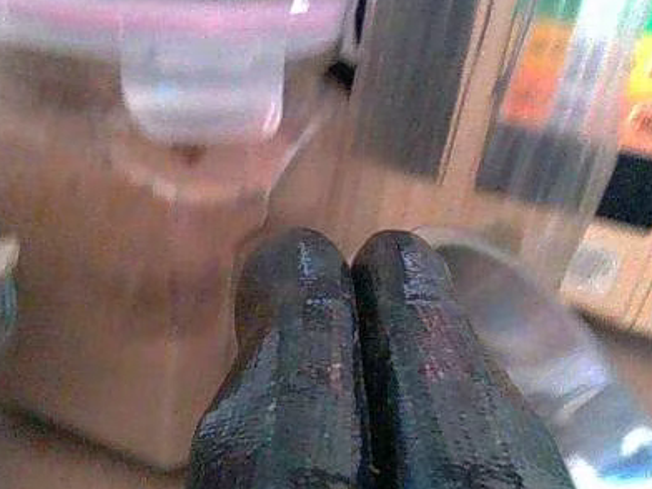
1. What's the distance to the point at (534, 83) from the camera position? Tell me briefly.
9.4 inches, roughly.
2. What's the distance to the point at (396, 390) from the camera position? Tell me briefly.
2.6 inches, roughly.
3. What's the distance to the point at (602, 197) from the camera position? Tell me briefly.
10.0 inches, roughly.
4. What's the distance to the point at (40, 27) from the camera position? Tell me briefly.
5.6 inches, roughly.
